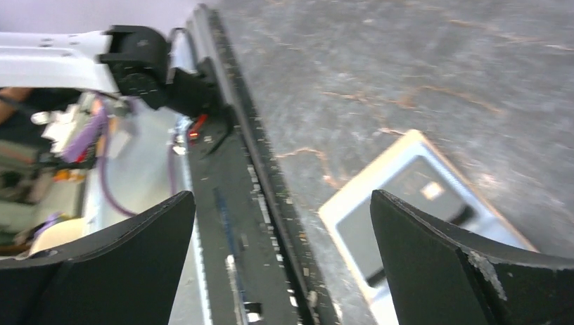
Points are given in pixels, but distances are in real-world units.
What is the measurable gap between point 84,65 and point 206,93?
153 mm

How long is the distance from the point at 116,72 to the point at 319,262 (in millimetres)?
318

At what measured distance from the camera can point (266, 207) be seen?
1.054ft

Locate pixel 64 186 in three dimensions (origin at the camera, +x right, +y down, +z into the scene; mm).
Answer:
(-3796, 402, 5107)

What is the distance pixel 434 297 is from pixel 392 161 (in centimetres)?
15.1

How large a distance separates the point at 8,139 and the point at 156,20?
101.7 centimetres

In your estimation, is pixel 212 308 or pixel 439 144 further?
pixel 212 308

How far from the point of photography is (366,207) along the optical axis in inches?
9.02

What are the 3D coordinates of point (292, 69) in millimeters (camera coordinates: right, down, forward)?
(7, -109, 359)

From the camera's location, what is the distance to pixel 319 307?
9.98 inches

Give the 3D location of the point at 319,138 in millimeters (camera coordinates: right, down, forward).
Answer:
(32, -24, 297)

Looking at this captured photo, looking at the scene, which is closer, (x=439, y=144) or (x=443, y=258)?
(x=443, y=258)

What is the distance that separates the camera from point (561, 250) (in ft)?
0.514

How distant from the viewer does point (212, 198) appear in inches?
15.17

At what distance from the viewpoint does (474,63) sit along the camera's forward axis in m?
0.215

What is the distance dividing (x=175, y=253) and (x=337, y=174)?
0.174 metres

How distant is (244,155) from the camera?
372 mm

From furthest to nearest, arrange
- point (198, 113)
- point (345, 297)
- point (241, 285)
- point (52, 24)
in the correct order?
point (52, 24), point (198, 113), point (241, 285), point (345, 297)

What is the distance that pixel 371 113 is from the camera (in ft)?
0.864

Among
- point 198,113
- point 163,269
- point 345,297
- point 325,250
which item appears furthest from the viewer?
point 198,113

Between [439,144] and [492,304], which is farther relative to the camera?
[439,144]

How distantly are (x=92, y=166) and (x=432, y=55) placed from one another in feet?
3.064

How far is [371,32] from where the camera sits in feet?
0.955
